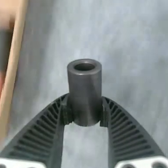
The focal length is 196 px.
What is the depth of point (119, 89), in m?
0.18
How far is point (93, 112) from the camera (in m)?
0.11
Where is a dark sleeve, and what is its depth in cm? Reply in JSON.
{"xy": [84, 84], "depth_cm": 10.2}
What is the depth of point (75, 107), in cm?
11.1
